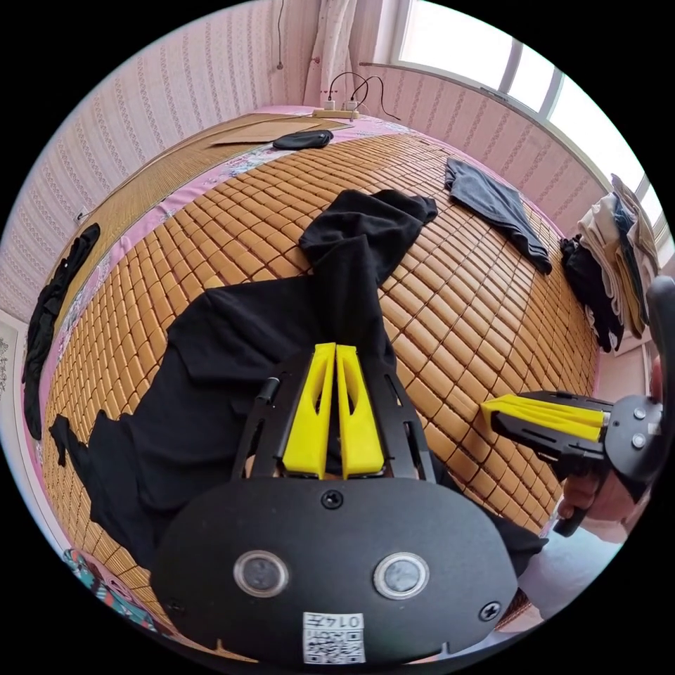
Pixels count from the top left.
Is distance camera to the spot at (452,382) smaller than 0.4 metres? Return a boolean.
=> true
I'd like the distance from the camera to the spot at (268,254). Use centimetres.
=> It's about 22 centimetres away.
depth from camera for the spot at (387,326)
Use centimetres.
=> About 20 centimetres.
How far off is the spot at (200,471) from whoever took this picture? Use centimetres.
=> I'd say 13 centimetres.
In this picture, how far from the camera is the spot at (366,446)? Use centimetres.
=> The spot at (366,446) sits about 7 centimetres away.
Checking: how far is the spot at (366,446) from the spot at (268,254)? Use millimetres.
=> Just about 237 millimetres.
